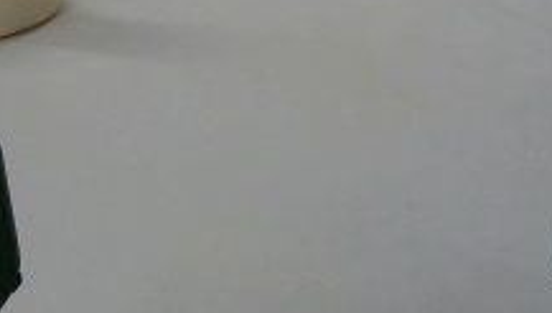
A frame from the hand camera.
Okay, the spot at <309, 161> versus the spot at <390, 301>: which one's closer to the camera? the spot at <390, 301>
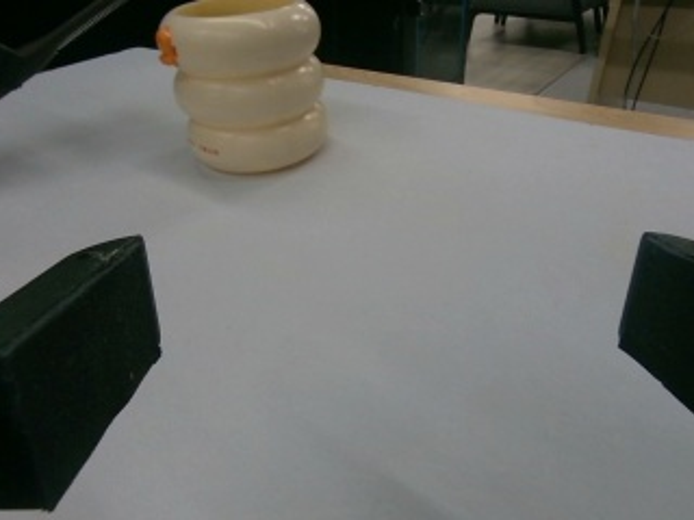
Okay, the spot at <471, 430> versus the spot at <200, 265>: which one's closer to the camera? the spot at <471, 430>
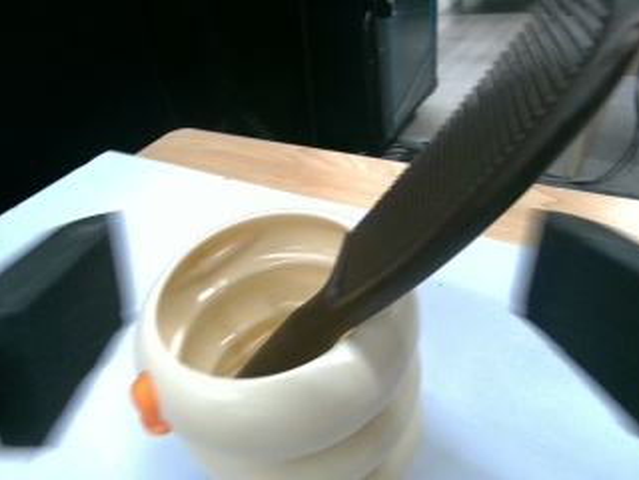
Okay, the spot at <294, 195> versus the spot at <624, 373>: which one's closer to the camera? the spot at <624, 373>
